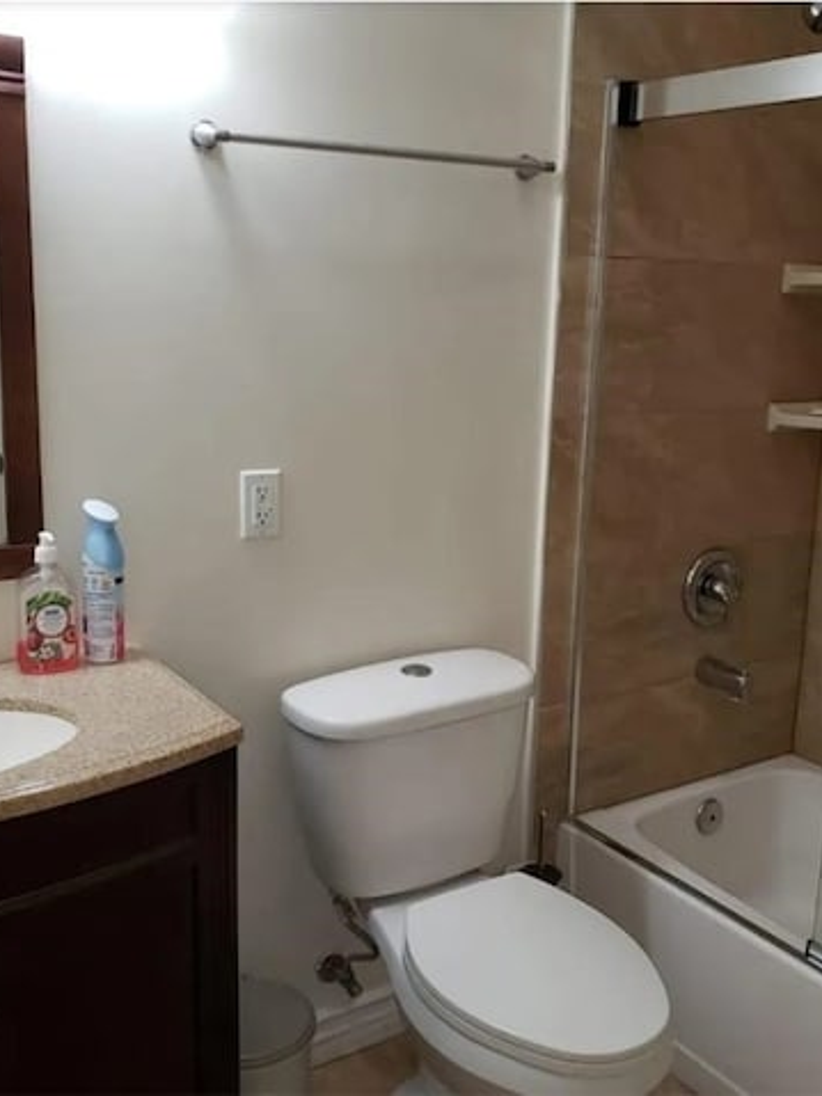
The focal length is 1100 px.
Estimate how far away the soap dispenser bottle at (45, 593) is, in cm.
162.3
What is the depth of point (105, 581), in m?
1.665
